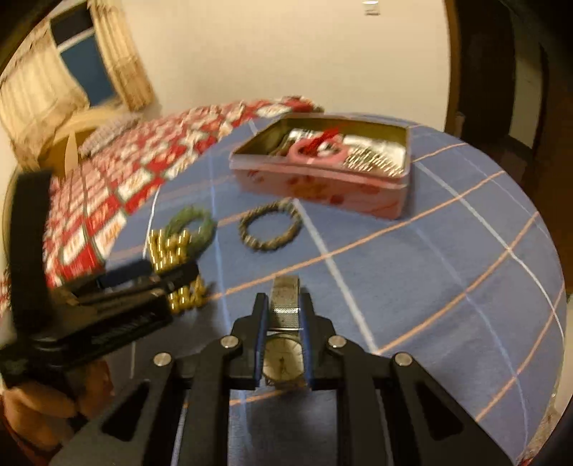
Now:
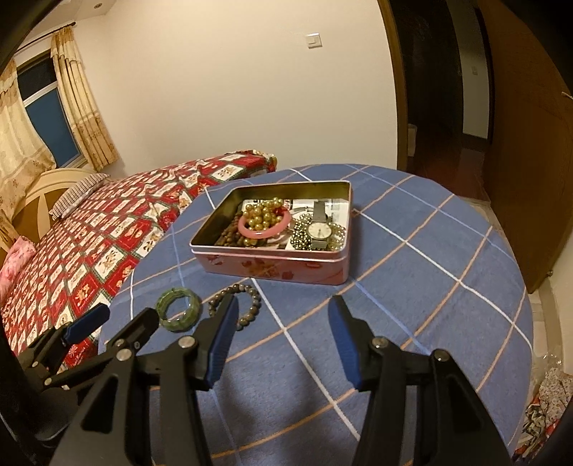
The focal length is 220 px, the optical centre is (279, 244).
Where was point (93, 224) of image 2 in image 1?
[123, 154]
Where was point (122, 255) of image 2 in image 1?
[149, 177]
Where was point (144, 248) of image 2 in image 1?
[175, 169]
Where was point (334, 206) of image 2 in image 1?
[389, 148]
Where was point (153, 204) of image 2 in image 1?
[190, 133]
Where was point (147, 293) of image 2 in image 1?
[170, 208]
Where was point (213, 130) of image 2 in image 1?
[258, 80]
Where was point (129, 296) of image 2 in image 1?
[149, 212]
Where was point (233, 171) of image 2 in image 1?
[279, 110]
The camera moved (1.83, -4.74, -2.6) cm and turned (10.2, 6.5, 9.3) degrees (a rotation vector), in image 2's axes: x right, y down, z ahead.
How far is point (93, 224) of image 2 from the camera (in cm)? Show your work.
Same point in image 1: (123, 154)
Lens distortion: too large to triangulate
Depth by eye: about 64.7 cm
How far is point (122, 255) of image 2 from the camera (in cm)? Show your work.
Same point in image 1: (149, 177)
Lens distortion: too large to triangulate
Depth by eye: about 38.1 cm
